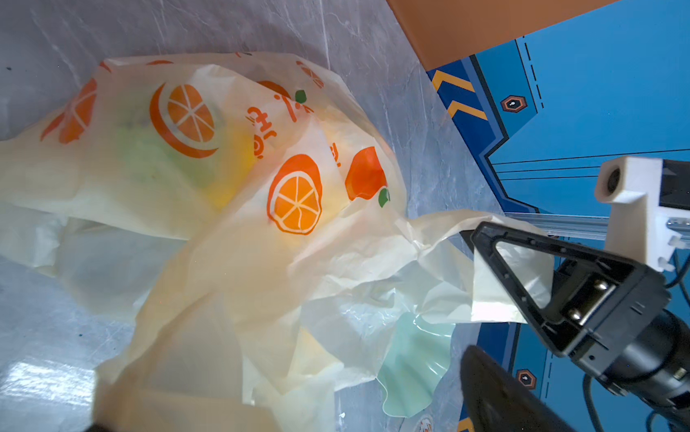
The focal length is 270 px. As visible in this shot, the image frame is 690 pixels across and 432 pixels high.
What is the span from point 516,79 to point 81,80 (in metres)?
0.63

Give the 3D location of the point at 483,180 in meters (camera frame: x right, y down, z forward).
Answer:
(0.370, -0.092, 0.760)

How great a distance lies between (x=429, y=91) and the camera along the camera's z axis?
554 millimetres

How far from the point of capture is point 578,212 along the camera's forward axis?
2.630ft

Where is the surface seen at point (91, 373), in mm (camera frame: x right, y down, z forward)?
(-215, 124, 224)

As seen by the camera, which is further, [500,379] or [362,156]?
[362,156]

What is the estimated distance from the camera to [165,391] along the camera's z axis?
0.07 meters

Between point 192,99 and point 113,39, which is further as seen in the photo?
point 113,39

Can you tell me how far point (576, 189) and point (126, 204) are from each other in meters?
0.91

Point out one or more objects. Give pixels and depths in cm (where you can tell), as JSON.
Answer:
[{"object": "bag", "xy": [201, 220]}, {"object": "pale green wavy dish", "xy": [414, 360], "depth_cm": 52.8}]

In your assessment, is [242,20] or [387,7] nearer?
[242,20]

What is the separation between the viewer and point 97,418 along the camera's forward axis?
0.204ft

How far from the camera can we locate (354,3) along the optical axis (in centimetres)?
40.1

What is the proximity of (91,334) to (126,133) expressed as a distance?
173mm

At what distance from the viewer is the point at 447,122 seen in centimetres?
60.9

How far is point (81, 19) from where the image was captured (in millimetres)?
202

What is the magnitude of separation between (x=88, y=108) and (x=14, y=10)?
10.8 cm

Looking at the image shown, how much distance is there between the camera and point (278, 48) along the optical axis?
0.32 meters
